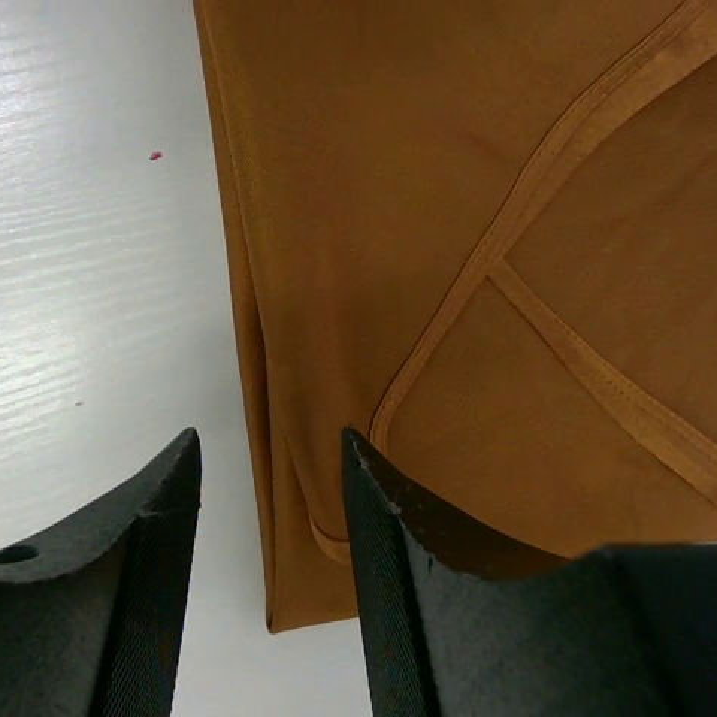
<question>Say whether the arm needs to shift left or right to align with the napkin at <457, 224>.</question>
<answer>right</answer>
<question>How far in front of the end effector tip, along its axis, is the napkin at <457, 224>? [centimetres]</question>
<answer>8.6 centimetres</answer>
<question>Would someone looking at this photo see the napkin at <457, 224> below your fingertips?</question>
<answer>no</answer>
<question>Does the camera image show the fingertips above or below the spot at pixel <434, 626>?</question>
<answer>above</answer>
